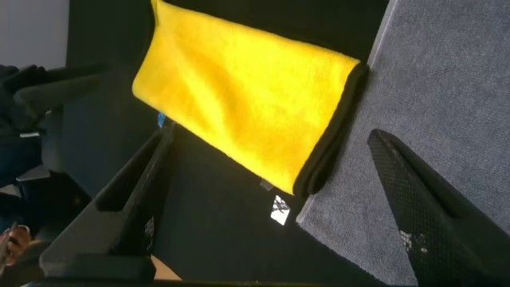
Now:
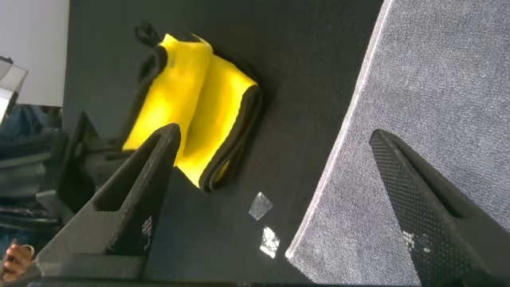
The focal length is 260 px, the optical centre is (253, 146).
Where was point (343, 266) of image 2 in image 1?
[350, 228]
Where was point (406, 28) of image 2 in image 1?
[415, 10]
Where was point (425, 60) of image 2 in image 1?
[431, 41]
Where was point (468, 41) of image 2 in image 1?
[471, 23]
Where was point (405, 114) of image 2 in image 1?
[412, 89]
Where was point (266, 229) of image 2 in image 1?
[277, 199]
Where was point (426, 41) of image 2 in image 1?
[434, 23]
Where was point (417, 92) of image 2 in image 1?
[424, 69]
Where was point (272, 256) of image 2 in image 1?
[283, 223]
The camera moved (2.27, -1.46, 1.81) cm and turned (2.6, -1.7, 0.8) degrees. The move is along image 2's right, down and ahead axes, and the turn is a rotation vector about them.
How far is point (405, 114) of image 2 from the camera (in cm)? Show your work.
Same point in image 1: (412, 89)
Lens distortion: small
Corrected for the turn = (412, 89) rotated by (-2.6, 1.7, -0.8) degrees = (421, 98)
Shift in x = 421 - 405 = 16 px
Pixels from centre = 421 - 253 = 168 px
Depth = (focal length * move right - pixels from centre * move ahead) / shift = (260 * 2.27 - 168 * 1.81) / 16 = (590.2 - 304.08) / 16 = 286.12 / 16 = 17.9 cm
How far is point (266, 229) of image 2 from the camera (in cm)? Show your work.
Same point in image 1: (277, 199)
Lens distortion: small
Corrected for the turn = (277, 199) rotated by (-2.6, 1.7, -0.8) degrees = (286, 211)
Shift in x = 286 - 266 = 20 px
Pixels from centre = 286 - 253 = 33 px
Depth = (focal length * move right - pixels from centre * move ahead) / shift = (260 * 2.27 - 33 * 1.81) / 20 = (590.2 - 59.73) / 20 = 530.47 / 20 = 26.5 cm
